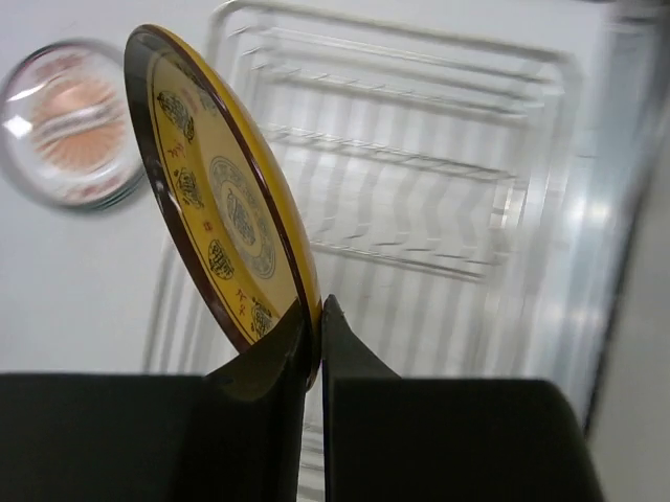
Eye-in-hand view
(1) Which would the camera see as farther away: point (652, 139) or point (539, 414)? Reply in plain English.
Solution: I think point (652, 139).
(2) What's the camera depth reading for point (45, 32)? Reply in plain English.
Solution: About 474mm from the camera.
(3) Please tell me whether point (395, 44) or point (336, 339) is farther from the camera. Reply in plain English.
Solution: Point (395, 44) is the more distant one.
(4) What is the direct line distance between point (395, 44) and point (539, 414)? Reply in plain English.
Solution: Roughly 479mm.
(5) How far does the camera sit from point (336, 233)? Reply in plain English.
Solution: About 448mm.
